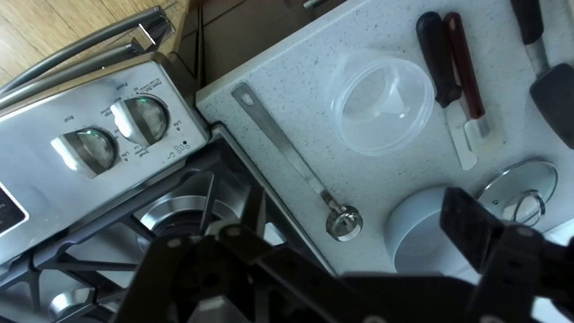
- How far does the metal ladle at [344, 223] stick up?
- It's 4.6 cm tall.
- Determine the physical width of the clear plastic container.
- 12.3 cm wide.
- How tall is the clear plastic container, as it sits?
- It's 7.7 cm tall.
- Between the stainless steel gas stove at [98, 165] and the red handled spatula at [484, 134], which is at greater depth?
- The red handled spatula is farther.
